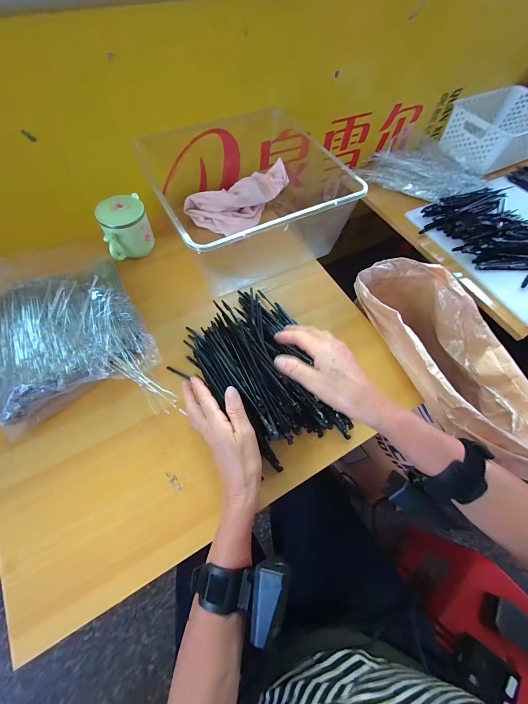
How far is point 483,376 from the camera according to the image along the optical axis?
513 mm

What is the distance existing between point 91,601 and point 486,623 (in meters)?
0.66

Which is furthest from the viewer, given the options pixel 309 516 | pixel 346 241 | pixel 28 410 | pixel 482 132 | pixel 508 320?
pixel 346 241

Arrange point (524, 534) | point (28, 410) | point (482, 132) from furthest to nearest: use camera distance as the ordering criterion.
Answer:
point (482, 132), point (28, 410), point (524, 534)

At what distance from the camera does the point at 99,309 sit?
434 millimetres

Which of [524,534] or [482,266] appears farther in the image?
[482,266]

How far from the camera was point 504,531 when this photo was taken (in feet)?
0.87

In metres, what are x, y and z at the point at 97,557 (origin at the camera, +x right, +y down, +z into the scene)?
(-0.190, 0.234, 0.321)

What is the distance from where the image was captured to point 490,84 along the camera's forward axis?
1.10 m

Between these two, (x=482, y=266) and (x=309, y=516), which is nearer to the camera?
(x=309, y=516)

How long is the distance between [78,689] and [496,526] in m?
0.94

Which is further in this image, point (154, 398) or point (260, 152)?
point (260, 152)

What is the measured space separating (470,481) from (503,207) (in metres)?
0.73

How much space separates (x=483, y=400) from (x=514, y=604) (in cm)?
35.2

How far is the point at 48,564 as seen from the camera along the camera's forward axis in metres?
0.32

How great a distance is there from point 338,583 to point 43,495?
45.5cm

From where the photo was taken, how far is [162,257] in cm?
54.8

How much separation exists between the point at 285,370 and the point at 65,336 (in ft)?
1.05

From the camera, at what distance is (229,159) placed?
59.3cm

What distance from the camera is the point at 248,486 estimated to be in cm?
31.0

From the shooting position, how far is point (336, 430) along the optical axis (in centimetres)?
40.4

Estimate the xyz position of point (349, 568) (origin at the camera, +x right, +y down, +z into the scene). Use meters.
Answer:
(0.142, 0.356, 0.465)

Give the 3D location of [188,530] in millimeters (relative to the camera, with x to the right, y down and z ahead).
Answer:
(-91, 214, 339)
